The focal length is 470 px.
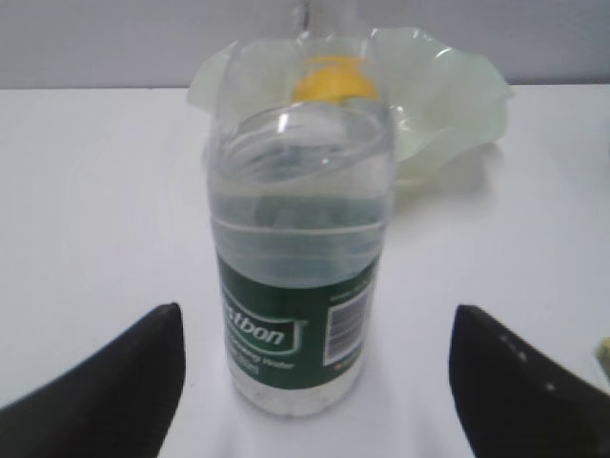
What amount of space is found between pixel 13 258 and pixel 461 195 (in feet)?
0.870

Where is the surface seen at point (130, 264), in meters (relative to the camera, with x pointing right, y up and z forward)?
(-0.093, -0.028, 0.250)

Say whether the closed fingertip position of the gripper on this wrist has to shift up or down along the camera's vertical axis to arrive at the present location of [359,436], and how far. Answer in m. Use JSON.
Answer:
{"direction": "down", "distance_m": 0.051}

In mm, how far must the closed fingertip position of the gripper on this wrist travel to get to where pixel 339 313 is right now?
32

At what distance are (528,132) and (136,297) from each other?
31.5cm

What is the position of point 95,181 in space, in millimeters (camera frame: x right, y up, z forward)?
(-137, 20, 308)

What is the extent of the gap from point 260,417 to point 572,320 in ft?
0.509

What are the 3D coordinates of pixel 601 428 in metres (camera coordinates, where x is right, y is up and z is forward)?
(0.042, -0.031, 0.067)

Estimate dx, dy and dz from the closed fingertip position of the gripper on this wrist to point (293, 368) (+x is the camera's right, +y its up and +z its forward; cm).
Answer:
(-0.7, -1.9, 4.3)

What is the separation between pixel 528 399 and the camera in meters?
0.081

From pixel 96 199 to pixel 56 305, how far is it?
0.084m

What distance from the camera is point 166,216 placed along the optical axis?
282 mm

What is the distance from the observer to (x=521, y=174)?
32.7cm

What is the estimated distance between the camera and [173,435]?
7.10 inches

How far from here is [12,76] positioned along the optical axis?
1.369 feet

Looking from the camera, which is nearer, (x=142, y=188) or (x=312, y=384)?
(x=312, y=384)

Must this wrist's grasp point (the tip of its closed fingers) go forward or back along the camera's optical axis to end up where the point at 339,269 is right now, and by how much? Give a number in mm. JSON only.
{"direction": "forward", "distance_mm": 19}

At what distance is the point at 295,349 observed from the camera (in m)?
0.155

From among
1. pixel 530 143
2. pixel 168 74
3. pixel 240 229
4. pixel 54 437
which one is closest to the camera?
pixel 54 437

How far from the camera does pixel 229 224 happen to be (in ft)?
0.438

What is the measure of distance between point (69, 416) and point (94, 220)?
22.6cm

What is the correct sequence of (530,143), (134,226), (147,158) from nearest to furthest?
(134,226), (147,158), (530,143)

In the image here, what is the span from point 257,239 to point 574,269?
0.202 m

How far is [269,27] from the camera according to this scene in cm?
39.5

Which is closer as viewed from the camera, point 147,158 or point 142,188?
point 142,188

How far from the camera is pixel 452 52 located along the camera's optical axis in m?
0.367
